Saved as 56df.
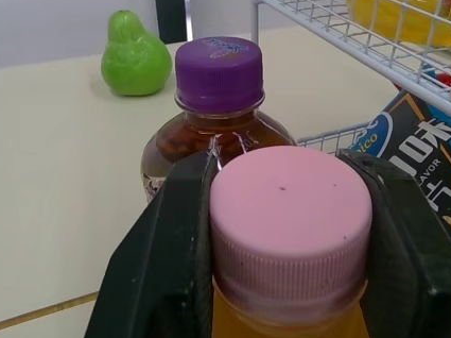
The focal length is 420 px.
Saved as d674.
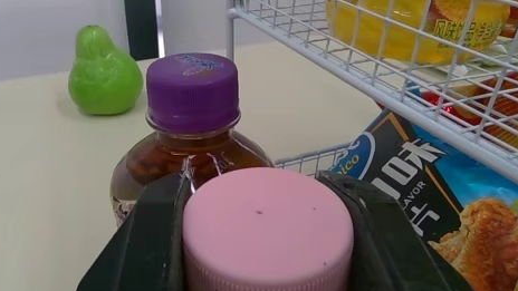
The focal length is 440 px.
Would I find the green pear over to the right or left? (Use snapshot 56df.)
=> Left.
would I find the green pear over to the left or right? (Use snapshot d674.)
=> Left.
